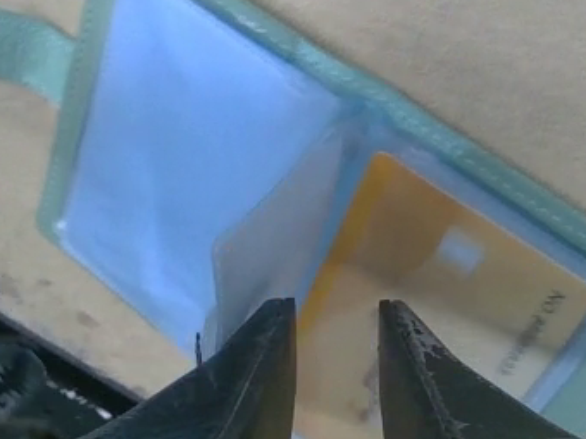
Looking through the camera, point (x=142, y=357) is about nine inches away.
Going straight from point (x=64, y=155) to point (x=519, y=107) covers five inches.
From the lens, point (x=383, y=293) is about seven inches away.
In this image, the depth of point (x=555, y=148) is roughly six inches.
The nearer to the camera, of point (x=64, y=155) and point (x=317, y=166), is point (x=317, y=166).
